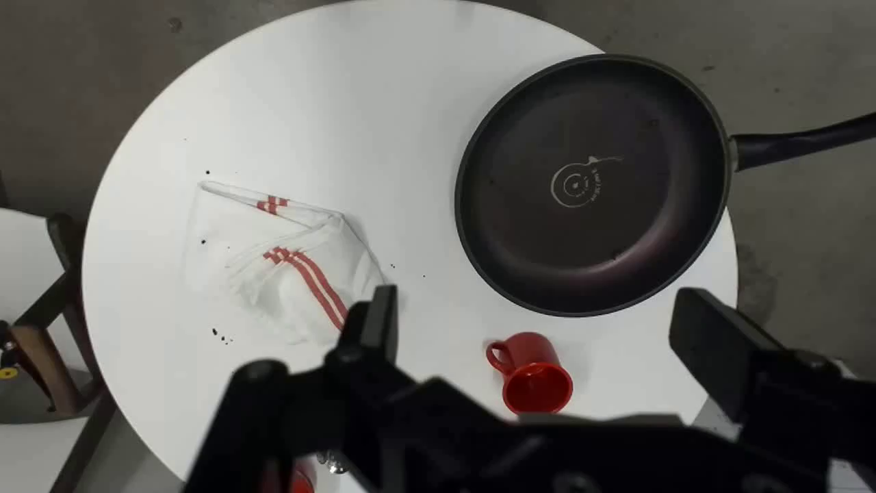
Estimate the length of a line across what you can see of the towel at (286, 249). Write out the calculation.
True span ~ 17.0 cm
Edges: (266, 327), (298, 203)
Span in the image = sqrt((298 - 266)**2 + (327 - 203)**2) = 128 px
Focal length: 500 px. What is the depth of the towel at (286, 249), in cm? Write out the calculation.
Depth = focal length * true span / span in the image = 500 * 17.0 / 128 = 66.4 cm
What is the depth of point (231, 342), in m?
0.71
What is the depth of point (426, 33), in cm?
55.0
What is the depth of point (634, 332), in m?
0.72
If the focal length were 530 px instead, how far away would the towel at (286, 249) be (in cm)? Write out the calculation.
Depth = focal length * true span / span in the image = 530 * 17.0 / 128 = 70.4 cm
